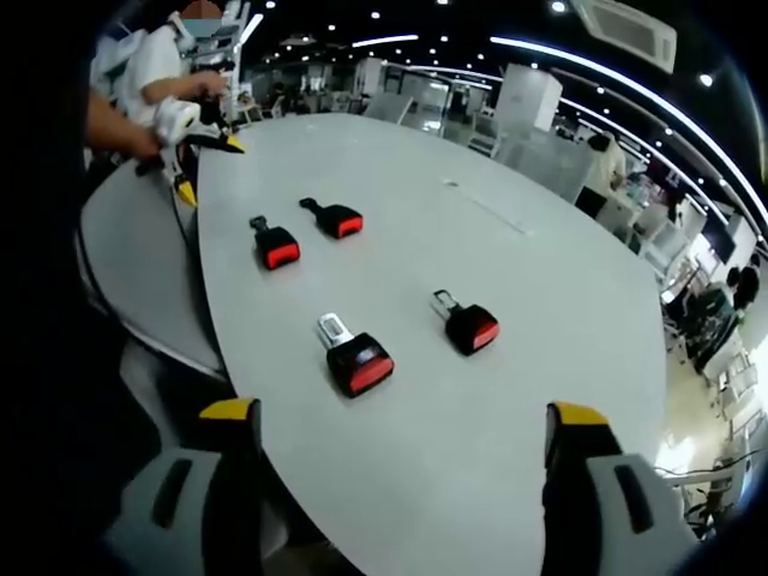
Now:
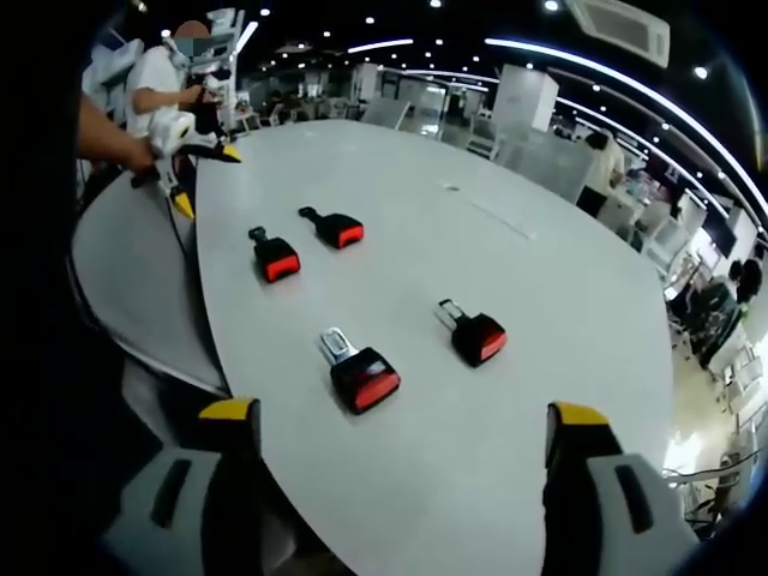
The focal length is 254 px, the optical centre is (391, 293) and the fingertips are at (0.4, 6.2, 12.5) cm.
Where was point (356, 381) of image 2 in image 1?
[351, 365]
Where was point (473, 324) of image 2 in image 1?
[466, 314]
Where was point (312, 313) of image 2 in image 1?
[310, 301]
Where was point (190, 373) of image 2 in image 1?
[189, 355]
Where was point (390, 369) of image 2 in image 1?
[384, 353]
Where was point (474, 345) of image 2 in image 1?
[467, 334]
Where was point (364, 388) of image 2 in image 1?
[359, 371]
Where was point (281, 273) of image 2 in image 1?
[281, 260]
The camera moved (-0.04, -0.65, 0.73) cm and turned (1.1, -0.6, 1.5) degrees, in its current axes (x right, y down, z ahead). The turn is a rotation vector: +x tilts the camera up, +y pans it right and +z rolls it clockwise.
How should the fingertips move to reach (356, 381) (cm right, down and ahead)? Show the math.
Match in image 1: (351, 365)
Lens distortion: too large to triangulate
Depth by eye ≈ 19.9 cm
Right of the camera ≈ -2.9 cm
Down from the camera ≈ 7.3 cm
Offset = (right, down, depth) − fingertips = (-2.9, 7.3, 19.9) − (0.4, 6.2, 12.5) = (-3.3, 1.1, 7.4) cm
Between the fingers? no
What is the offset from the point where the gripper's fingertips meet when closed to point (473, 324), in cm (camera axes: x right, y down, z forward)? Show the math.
Match in image 1: (466, 314)
Lens distortion: small
Without the rotation = (466, 314) rotated by (-1.1, 0.6, -1.5) degrees = (470, 317)
Disparity in y = 317 − 324 = -7 px, too small to triangulate
Depth by eye ≈ 25.8 cm
Right of the camera ≈ 8.7 cm
Down from the camera ≈ 3.3 cm
Offset = (right, down, depth) − fingertips = (8.7, 3.3, 25.8) − (0.4, 6.2, 12.5) = (8.3, -2.9, 13.3) cm
Between the fingers? no
